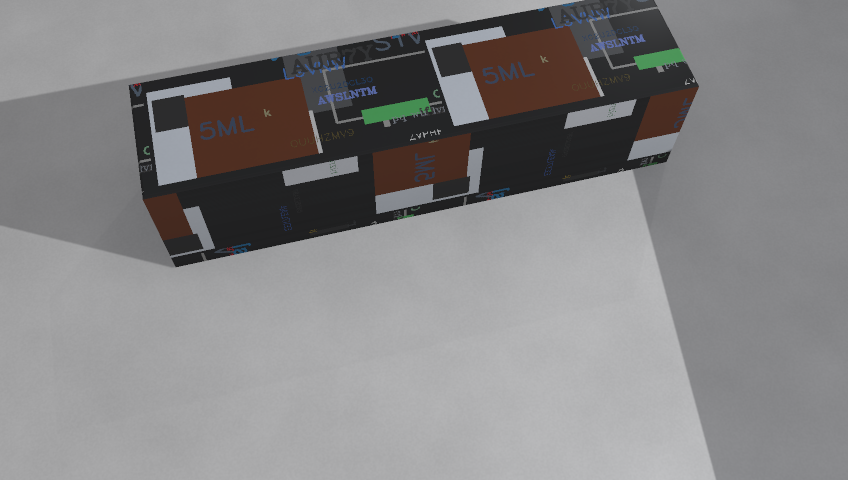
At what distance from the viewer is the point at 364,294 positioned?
0.960 ft

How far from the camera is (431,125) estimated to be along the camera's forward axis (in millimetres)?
273

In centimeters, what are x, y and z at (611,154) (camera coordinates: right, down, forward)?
(6.4, -2.9, 30.5)

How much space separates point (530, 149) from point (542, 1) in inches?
3.81

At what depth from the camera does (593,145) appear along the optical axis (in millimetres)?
297

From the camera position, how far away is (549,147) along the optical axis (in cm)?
29.1

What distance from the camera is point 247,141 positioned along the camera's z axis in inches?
10.59

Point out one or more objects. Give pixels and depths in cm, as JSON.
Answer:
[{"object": "box", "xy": [406, 125], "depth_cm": 27.3}]

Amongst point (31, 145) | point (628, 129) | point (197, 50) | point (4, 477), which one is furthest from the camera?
point (197, 50)

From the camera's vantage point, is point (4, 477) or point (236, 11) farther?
point (236, 11)

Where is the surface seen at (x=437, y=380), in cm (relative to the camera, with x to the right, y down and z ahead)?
(0.4, 4.4, 27.8)

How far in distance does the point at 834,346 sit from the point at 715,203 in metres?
0.061

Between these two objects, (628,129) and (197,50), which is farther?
(197,50)

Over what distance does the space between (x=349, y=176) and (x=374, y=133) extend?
0.052 ft

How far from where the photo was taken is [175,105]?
275mm

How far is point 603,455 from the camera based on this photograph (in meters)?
0.267

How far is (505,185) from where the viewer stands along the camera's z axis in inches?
11.99

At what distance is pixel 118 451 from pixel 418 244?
0.114m
